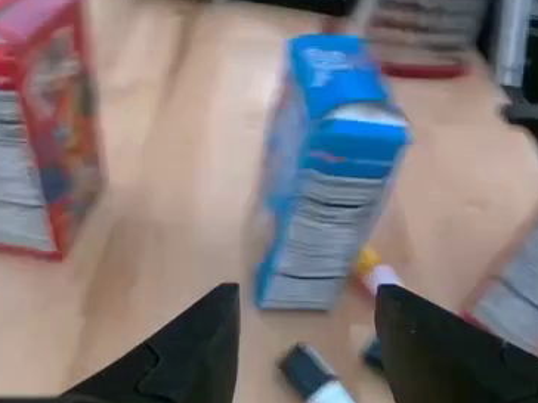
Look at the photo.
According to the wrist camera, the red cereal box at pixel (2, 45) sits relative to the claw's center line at 6 cm up.
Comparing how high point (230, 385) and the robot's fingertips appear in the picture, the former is lower.
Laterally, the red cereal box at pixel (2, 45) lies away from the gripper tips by 11 cm left.
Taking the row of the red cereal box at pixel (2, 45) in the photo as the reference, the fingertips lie below it.
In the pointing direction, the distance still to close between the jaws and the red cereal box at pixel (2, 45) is 9 cm.
